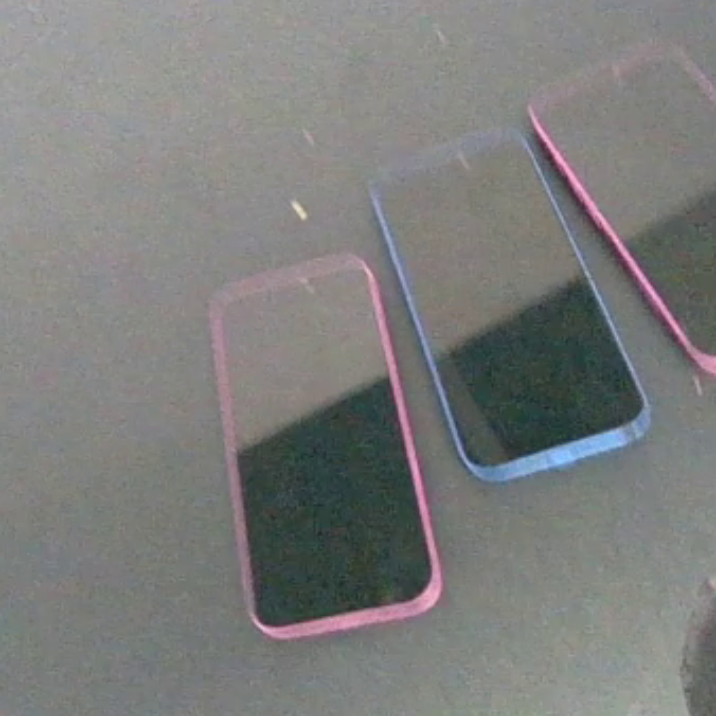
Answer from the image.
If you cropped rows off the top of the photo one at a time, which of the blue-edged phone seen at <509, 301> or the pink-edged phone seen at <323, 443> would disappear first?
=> the blue-edged phone
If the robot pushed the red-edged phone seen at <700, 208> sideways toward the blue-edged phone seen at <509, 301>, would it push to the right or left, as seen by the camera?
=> left
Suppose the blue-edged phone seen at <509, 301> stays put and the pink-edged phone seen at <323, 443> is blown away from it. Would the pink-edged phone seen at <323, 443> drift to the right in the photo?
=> no
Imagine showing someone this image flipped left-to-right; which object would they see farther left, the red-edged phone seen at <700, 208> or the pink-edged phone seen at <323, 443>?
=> the red-edged phone
